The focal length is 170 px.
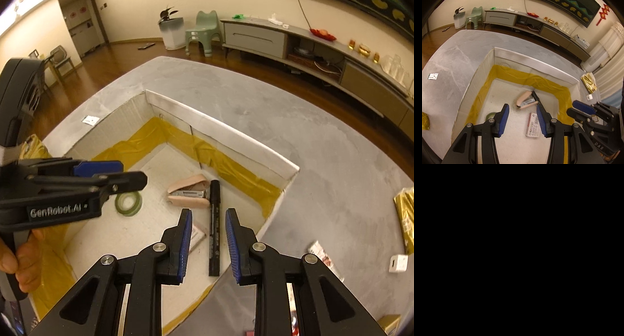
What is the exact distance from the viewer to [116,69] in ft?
6.234

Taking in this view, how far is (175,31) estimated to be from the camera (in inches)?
66.54

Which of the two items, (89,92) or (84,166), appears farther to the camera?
(89,92)

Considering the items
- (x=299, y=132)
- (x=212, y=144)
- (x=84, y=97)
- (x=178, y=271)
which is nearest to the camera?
(x=178, y=271)

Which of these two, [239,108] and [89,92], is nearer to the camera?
[239,108]

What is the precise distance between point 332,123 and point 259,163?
29.8 cm

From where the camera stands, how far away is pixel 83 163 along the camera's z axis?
0.478 ft

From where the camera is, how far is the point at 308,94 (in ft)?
3.621

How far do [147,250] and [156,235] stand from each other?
0.169 m

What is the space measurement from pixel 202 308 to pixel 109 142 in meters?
0.257

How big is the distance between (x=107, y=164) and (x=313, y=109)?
42.1 cm

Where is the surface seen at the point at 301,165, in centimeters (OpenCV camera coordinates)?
(16.0, -0.5, 26.4)

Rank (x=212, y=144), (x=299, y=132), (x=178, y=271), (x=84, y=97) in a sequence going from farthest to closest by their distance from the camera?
(x=84, y=97), (x=299, y=132), (x=212, y=144), (x=178, y=271)

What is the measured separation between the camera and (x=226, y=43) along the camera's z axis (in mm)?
1372

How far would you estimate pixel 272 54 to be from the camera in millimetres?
1145

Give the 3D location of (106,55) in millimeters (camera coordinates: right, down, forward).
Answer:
(-2222, -2486, 2740)

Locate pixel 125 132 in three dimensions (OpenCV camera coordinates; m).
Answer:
(-0.120, -0.053, 0.232)

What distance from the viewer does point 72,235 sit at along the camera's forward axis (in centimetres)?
22.6

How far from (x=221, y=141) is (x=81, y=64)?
16.048ft

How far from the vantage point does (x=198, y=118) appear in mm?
175

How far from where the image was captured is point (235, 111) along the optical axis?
0.354 metres

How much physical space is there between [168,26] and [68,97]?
5.752 ft

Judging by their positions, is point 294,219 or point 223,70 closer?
point 294,219
